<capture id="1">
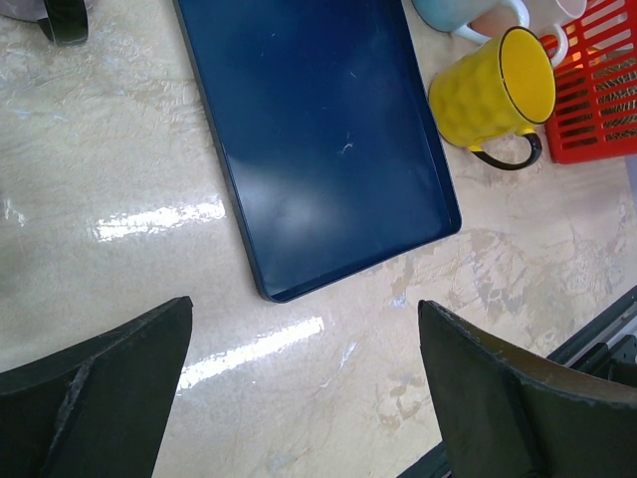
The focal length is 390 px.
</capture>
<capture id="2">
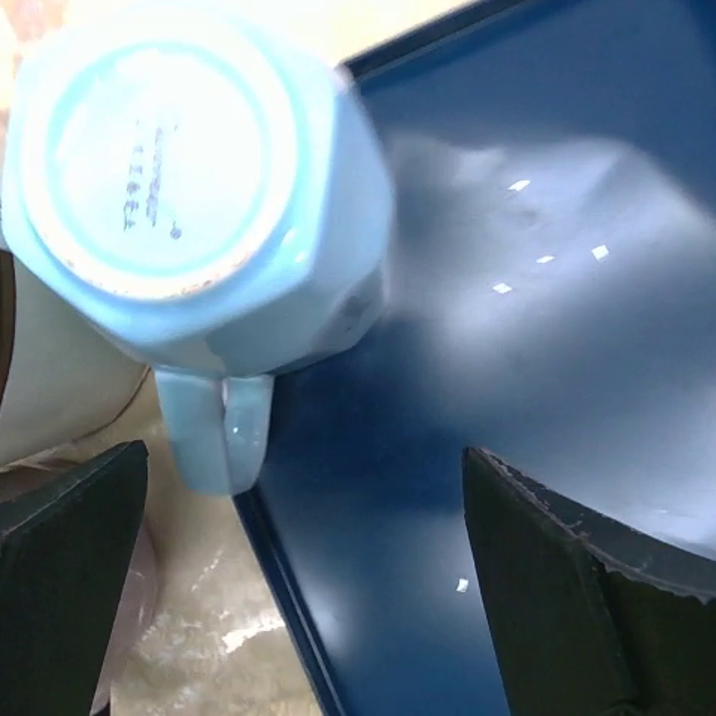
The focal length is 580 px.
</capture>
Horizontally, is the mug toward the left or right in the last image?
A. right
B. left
B

